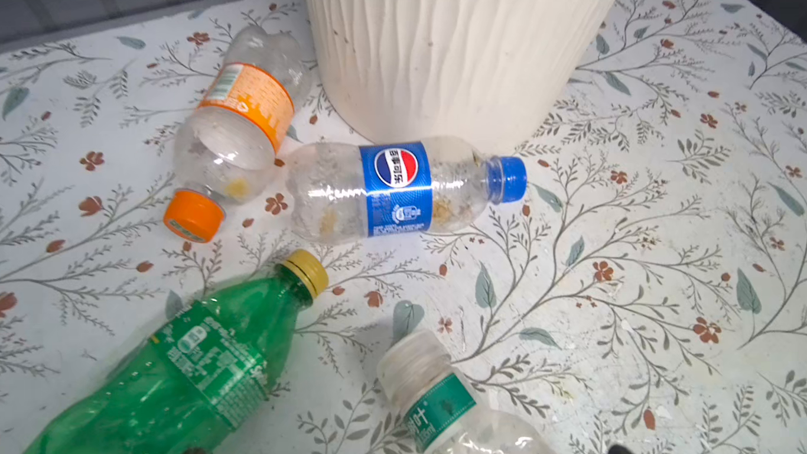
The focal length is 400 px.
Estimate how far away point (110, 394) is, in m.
0.192
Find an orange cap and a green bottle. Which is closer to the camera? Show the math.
Orange cap: pixel (195, 214), depth ≈ 23.6 cm
Green bottle: pixel (183, 392), depth ≈ 18.9 cm
Compare the depths: 18.9 < 23.6
Closer: green bottle
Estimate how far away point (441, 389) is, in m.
0.201
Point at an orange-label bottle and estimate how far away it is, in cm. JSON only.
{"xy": [246, 91], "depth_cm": 26.3}
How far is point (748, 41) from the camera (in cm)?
44.0
